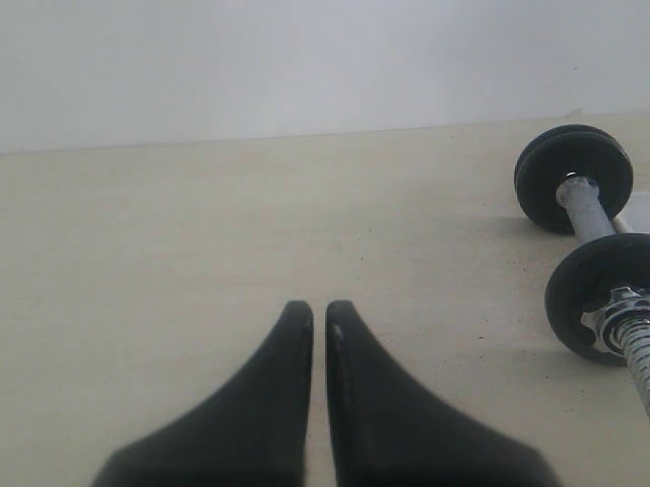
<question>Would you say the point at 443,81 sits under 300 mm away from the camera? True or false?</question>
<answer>False.</answer>
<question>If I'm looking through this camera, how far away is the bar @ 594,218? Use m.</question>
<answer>Approximately 0.344 m.</answer>
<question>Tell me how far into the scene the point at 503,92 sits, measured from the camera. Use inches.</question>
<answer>Approximately 24.2 in.</answer>
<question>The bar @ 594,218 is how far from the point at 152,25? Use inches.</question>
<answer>Approximately 19.0 in.</answer>
